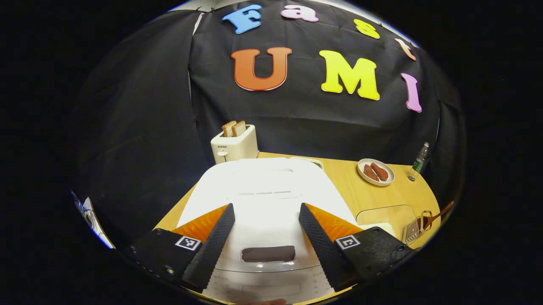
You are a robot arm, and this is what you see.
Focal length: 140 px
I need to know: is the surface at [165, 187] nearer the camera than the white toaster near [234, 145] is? No.
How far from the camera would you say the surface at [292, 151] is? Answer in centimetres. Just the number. 75.0
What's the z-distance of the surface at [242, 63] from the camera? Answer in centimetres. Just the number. 56.0
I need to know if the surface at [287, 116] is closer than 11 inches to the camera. No.
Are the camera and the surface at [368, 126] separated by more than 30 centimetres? Yes.
